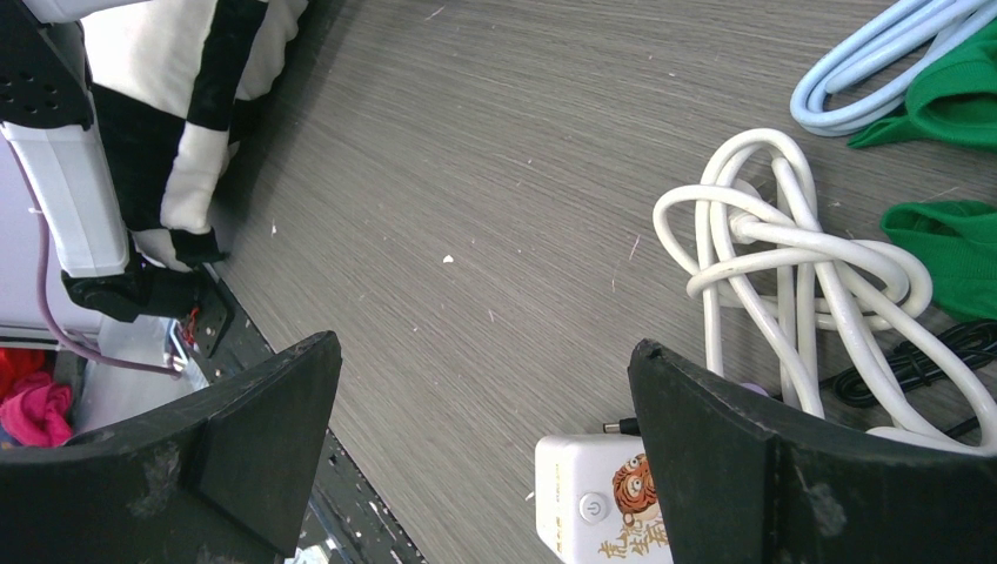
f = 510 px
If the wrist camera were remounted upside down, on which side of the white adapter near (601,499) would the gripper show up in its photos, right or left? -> Right.
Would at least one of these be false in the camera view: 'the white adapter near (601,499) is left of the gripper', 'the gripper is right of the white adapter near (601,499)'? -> Yes.
